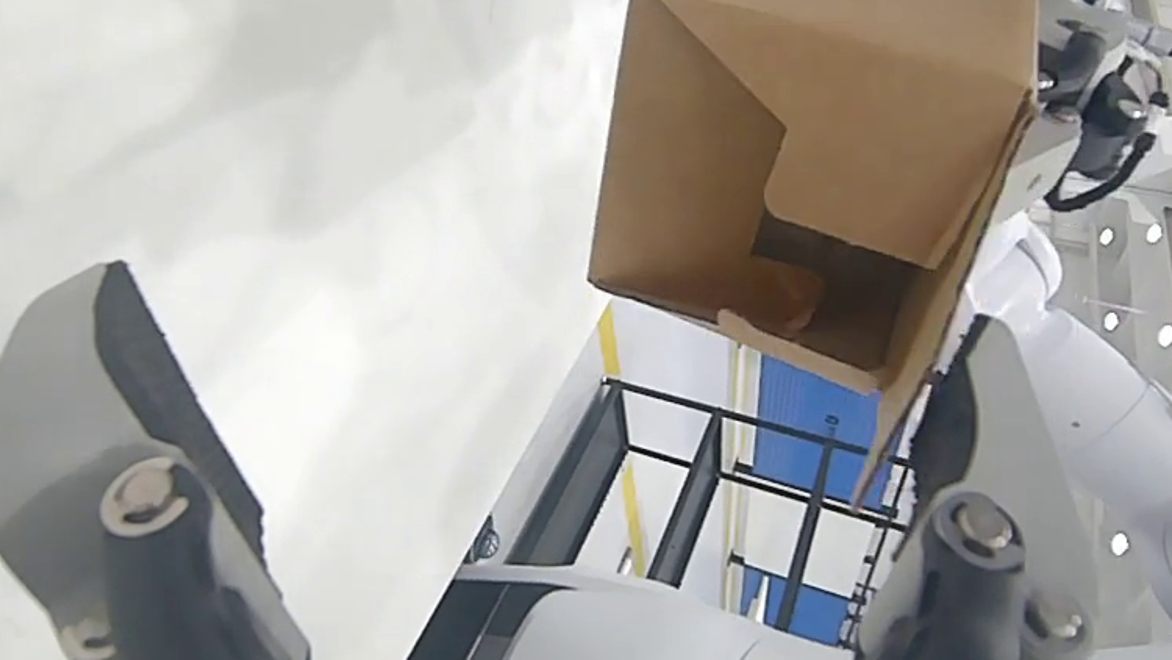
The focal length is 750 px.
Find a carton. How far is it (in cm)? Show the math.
Position in the image: (818, 124)
Edges: (618, 71), (988, 222)
Span in the image = √((988 - 618)² + (222 - 71)²) = 400 px
Physical span ≈ 8.3 cm
Depth = focal length · physical span / span in the image = 750 · 8.3 / 400 = 15.6 cm
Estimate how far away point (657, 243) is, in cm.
19.0
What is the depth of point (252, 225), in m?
0.241
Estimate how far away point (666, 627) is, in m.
0.585
